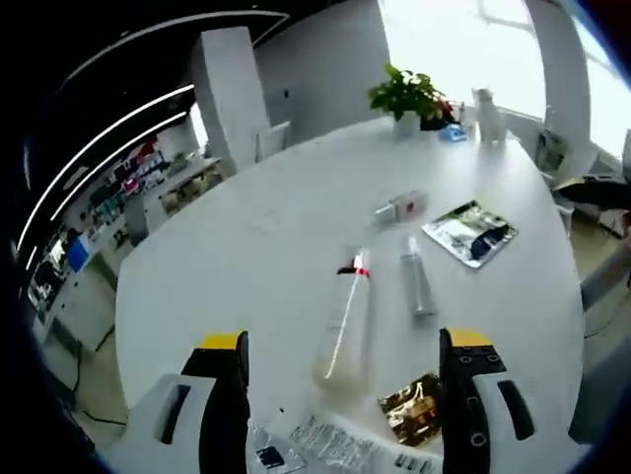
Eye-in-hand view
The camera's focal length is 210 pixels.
Length of the straight line joining the spot at pixel 175,177 and the tabletop at 276,237? In inches, please. A rough figure will do. Just the number.
106
From the spot at pixel 309,355, how far is the spot at pixel 392,403? In inches, please. A rough figure will do. Just the number.
4
Compare the depth of the spot at pixel 336,344 and the spot at pixel 190,323. Which is farther?
spot at pixel 190,323
